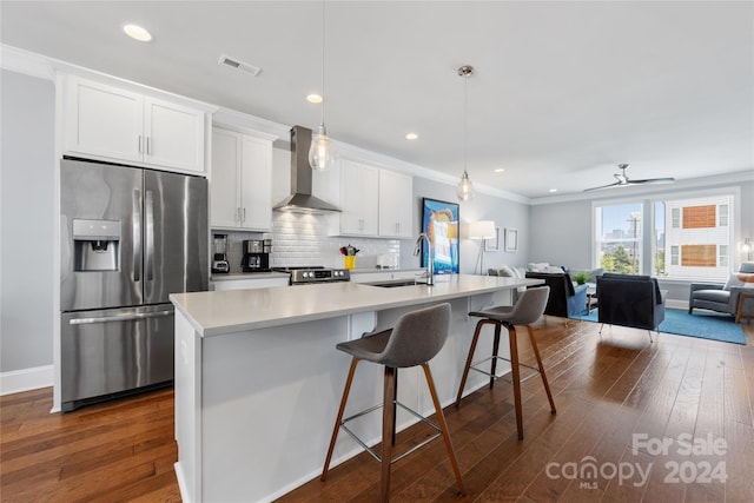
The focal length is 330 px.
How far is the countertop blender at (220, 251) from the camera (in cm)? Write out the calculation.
Edge pixels: (220, 233), (220, 273)
True span ≈ 41.5 cm
Apparent span = 273 − 233 = 40 px
Depth = focal length × true span ÷ apparent span = 330 × 41.5 ÷ 40 = 342.4 cm
